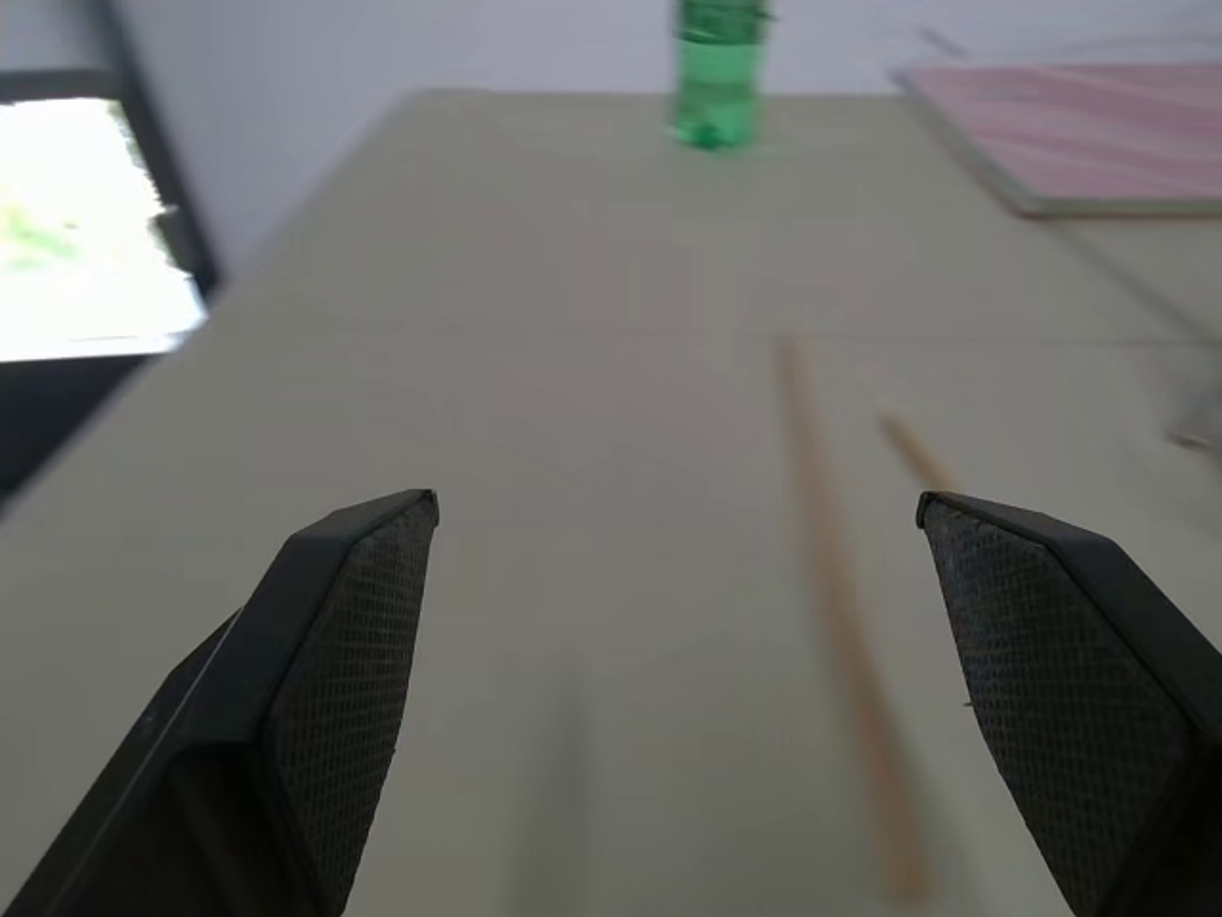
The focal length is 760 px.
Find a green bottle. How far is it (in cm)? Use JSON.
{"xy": [718, 29], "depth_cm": 48.8}
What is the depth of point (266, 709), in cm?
5.8
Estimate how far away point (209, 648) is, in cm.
6.7
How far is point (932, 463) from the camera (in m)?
0.254
